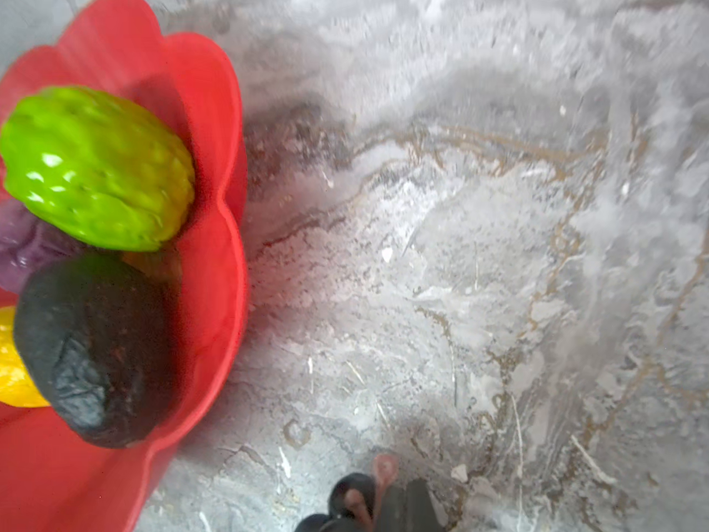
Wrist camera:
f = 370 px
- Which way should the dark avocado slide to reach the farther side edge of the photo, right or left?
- right
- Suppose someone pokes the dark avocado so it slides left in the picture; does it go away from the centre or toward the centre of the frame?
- away from the centre
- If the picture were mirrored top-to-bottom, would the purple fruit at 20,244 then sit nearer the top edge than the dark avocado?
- no
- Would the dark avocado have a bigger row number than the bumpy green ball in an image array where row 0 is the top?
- yes
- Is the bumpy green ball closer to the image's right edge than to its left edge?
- no
